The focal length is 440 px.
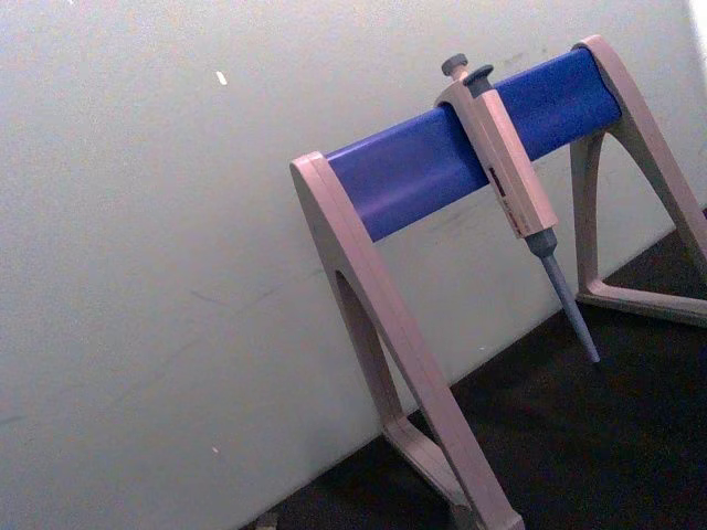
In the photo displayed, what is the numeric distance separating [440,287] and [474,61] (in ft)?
0.722

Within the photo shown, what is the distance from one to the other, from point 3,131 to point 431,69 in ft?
1.130

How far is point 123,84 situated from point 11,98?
7.2 cm

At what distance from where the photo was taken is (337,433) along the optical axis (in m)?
0.420

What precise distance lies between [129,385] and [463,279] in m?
0.316

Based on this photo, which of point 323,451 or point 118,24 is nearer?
point 118,24

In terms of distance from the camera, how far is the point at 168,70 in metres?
0.327

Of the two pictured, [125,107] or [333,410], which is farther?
[333,410]

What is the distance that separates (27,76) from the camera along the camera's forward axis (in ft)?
0.982

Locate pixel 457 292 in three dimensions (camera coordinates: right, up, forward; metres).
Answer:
(0.103, -0.034, 0.436)

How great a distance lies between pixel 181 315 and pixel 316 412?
0.154 meters

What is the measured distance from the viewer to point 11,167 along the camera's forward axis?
0.305 m

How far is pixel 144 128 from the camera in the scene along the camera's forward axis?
328 mm

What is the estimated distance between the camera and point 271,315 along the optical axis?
384mm

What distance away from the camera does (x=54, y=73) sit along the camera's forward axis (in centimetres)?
30.4

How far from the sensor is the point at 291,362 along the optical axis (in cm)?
39.6

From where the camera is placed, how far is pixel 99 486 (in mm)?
359

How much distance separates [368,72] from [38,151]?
0.265 m

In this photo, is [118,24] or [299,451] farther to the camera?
[299,451]

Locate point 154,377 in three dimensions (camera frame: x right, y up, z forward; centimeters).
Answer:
(-16.7, -9.9, 36.0)

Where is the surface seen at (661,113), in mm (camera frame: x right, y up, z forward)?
(344, 163, 484)
